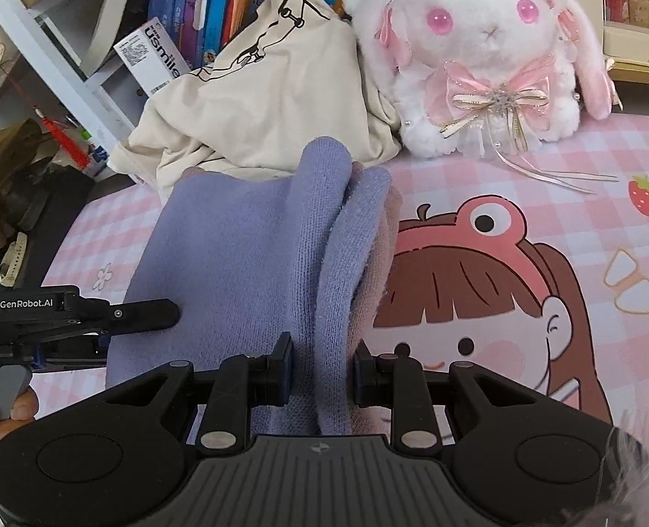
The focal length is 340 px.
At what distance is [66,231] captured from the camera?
465 millimetres

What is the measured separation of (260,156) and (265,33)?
0.14 metres

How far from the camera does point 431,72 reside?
0.658 feet

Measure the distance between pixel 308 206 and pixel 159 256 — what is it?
12.3 cm

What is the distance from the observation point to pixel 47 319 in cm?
12.8

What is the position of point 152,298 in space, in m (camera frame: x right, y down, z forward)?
(-0.106, 0.022, 0.192)

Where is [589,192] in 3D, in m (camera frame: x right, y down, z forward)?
(0.195, -0.051, 0.191)

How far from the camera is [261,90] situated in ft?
0.92

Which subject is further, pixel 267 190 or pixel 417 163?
pixel 417 163

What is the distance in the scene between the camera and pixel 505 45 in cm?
16.1

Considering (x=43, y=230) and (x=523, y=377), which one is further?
(x=43, y=230)

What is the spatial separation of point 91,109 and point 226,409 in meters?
0.43

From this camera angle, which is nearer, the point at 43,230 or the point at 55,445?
the point at 55,445

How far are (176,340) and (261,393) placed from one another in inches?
3.97

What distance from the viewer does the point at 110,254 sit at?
0.36 m

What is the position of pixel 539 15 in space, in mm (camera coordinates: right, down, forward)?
(138, -156, 140)

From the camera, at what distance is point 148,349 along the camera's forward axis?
173mm

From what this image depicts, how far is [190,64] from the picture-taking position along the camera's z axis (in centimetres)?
34.9

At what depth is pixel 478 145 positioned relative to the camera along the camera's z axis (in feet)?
0.75

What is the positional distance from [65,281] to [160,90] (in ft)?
0.99

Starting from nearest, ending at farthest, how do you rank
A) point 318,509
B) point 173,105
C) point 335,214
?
1. point 318,509
2. point 335,214
3. point 173,105

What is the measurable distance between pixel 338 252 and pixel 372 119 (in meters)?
0.17

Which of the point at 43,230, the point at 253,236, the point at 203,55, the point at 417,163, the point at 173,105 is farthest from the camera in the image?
the point at 43,230
